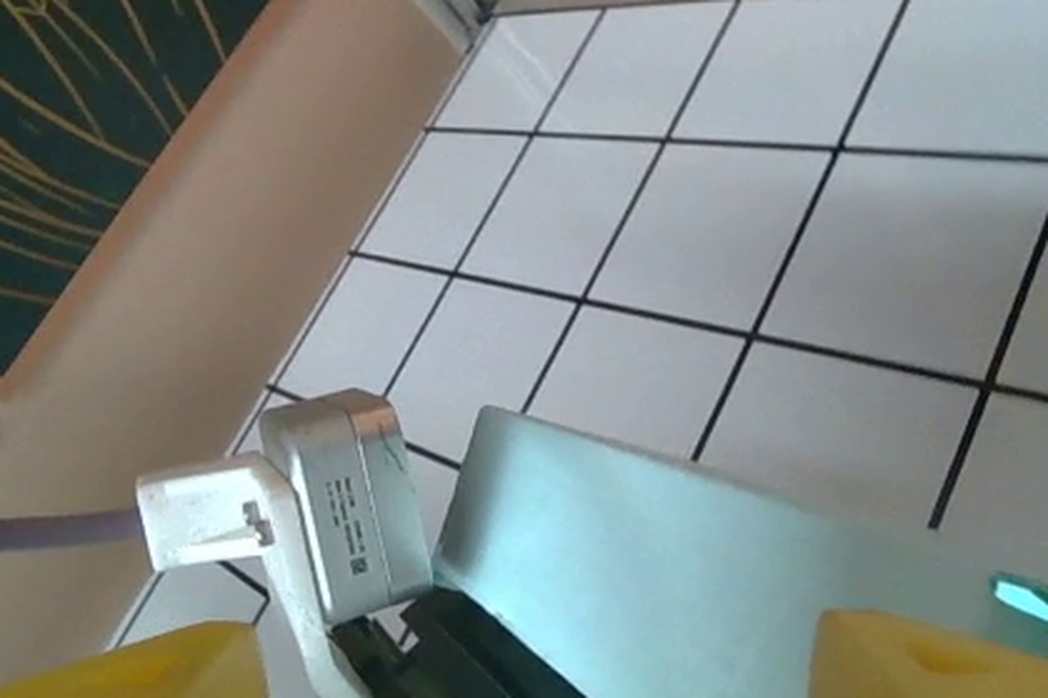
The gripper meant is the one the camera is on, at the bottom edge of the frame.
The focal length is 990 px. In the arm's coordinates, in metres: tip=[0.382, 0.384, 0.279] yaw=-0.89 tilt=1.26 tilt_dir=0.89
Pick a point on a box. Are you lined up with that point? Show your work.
Box: pixel (719, 599)
Where the gripper would land if lowered straight down: below the image
Error right in the image ~ -0.003 m
Error up in the image ~ 0.031 m
Image right, in the arm's axes = (cos(yaw), sin(yaw)) = (cos(-0.89), sin(-0.89)) = (0.629, -0.777)
Image up, in the arm's axes = (-sin(yaw), cos(yaw)) = (0.777, 0.629)
Move = error right * image right + error up * image up = -0.003 * (0.629, -0.777) + 0.031 * (0.777, 0.629) = (0.022, 0.022) m
Target = tip + move = (0.382, 0.384) + (0.022, 0.022) = (0.404, 0.406) m
Distance to move = sqrt(0.022**2 + 0.022**2) = 0.031 m
Lined up (within 0.02 m)? 0.031 >= 0.02, so no
